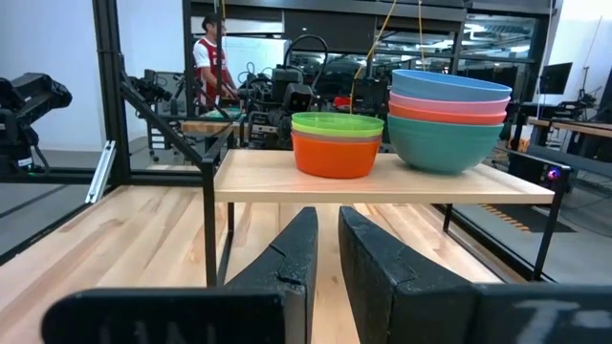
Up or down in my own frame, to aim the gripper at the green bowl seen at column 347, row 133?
down

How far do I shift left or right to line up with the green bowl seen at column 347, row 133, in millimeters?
right: 39

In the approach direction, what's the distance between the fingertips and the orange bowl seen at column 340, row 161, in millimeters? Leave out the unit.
250

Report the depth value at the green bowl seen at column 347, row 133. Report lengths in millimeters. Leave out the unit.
352

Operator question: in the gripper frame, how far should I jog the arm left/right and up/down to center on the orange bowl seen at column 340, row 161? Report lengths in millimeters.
right: 33, down: 59

